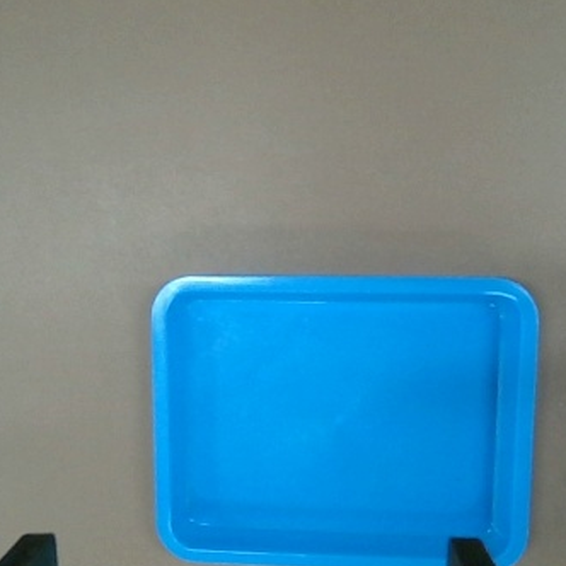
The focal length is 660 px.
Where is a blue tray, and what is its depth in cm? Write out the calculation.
Location: (346, 418)
Edges: (154, 425), (532, 425)
Size in pixels = 532 - 154 = 378 px
True size ≈ 33.6 cm
Depth = focal length × true size / size in pixels = 660 × 33.6 / 378 = 58.7 cm
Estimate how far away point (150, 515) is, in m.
0.634
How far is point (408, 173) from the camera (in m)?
0.580
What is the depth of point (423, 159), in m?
0.577
